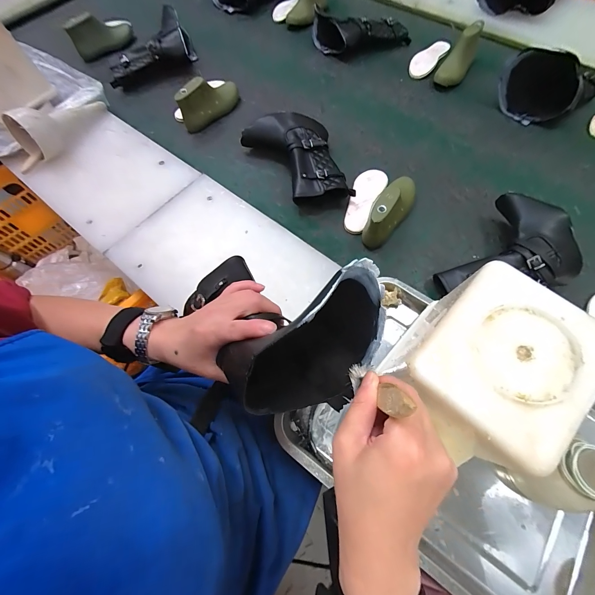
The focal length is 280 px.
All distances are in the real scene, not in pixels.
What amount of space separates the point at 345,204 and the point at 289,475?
495 mm

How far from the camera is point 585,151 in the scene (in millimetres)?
624

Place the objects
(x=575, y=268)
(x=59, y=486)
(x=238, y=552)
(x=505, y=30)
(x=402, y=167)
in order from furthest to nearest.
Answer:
1. (x=505, y=30)
2. (x=402, y=167)
3. (x=575, y=268)
4. (x=238, y=552)
5. (x=59, y=486)

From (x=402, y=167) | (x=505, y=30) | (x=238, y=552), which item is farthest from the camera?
(x=505, y=30)

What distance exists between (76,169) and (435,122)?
0.82m

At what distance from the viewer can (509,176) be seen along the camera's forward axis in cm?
60.4

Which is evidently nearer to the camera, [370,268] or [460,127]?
[370,268]

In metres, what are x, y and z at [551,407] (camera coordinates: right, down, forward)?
(0.203, 0.088, 0.226)

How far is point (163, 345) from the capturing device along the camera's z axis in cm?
28.5

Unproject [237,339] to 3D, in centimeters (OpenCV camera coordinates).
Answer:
(-5.0, 3.5, 23.8)

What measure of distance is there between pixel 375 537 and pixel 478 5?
123.5cm

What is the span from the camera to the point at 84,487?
0.16 meters

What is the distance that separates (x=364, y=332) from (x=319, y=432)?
0.18 m

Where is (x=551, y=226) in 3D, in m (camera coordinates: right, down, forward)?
(0.419, -0.116, 0.467)

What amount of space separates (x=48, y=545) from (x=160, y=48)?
0.97m

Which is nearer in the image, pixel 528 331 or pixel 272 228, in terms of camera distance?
pixel 528 331

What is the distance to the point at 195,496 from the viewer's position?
200 millimetres

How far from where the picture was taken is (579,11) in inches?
31.40

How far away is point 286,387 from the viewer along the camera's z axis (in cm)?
29.4

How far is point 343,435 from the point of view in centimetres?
19.0

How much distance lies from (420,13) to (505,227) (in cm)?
75.2

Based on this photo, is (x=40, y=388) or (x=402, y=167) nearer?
(x=40, y=388)

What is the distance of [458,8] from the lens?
0.81 meters
